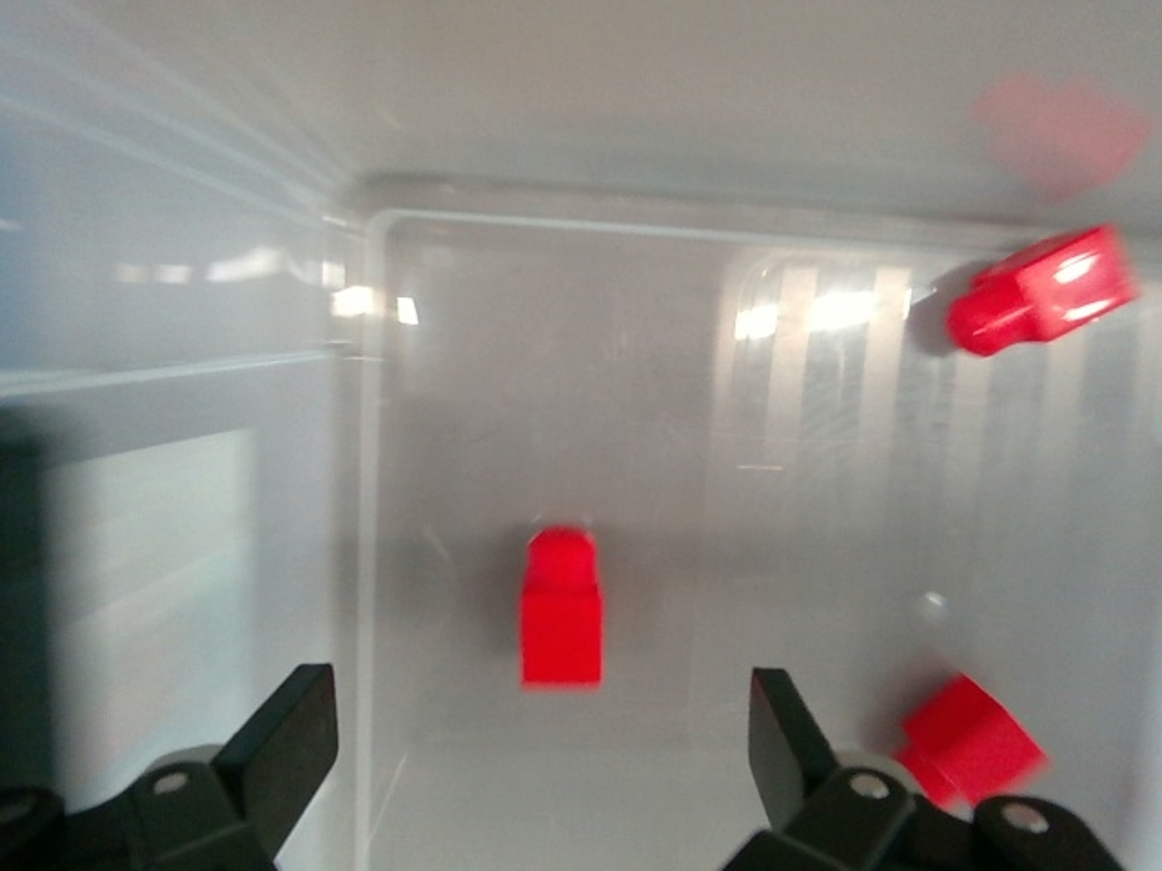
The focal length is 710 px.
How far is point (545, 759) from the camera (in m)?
0.315
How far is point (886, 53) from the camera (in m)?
0.161
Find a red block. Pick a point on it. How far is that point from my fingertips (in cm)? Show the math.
Where the fingertips would meet: at (542, 709), depth ≈ 16.4 cm
Red block: at (563, 608), depth ≈ 26.4 cm
Ahead = object depth - fingertip depth = 26.4 - 16.4 = 10.0 cm
Right of the fingertips ≈ 0.2 cm
Down from the fingertips ≈ 0.0 cm
Total distance = √(ahead² + right² + down²) = √(10.0² + 0.2² + 0.0²) = 10.0 cm
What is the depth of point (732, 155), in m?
0.229
